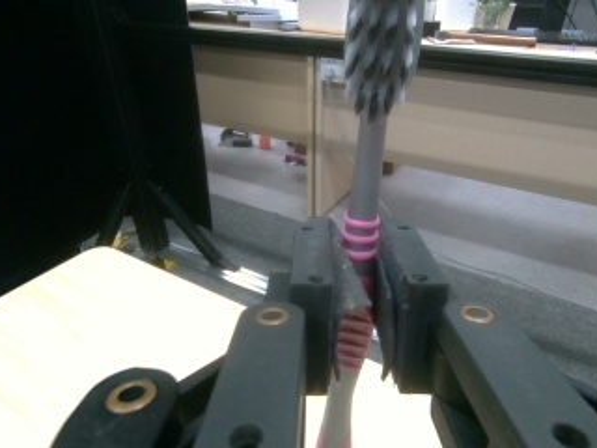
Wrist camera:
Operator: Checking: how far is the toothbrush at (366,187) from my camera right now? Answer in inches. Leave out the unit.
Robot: 3.6
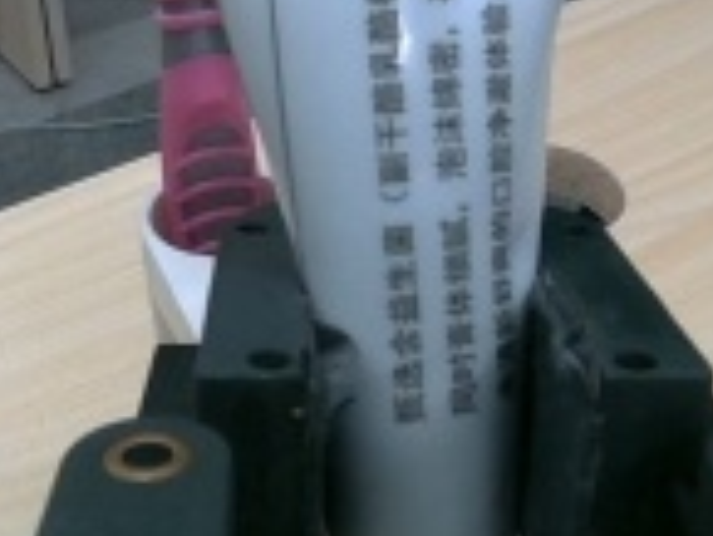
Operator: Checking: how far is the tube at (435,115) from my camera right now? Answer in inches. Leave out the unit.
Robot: 3.2
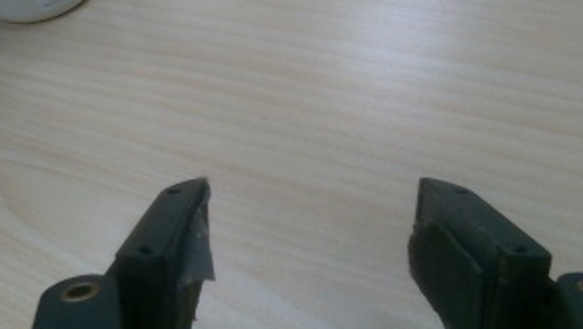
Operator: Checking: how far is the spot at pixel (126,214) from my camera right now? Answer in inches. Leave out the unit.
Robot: 6.5
